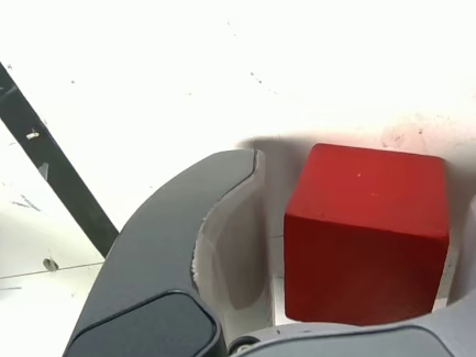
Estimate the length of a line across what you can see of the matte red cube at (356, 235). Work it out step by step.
Real size ≈ 3.9 cm
Edge pixels: (284, 230), (447, 242)
Apparent size = √((447 − 284)² + (242 − 230)²) = 163 px
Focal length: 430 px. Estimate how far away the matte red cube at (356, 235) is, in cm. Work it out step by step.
Depth = focal length × real size / apparent size = 430 × 3.9 / 163 = 10.3 cm
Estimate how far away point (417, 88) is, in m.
0.120
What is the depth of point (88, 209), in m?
0.191
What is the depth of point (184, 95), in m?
0.144
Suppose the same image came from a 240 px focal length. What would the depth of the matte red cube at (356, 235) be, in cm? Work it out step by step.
Depth = focal length × real size / apparent size = 240 × 3.9 / 163 = 5.7 cm
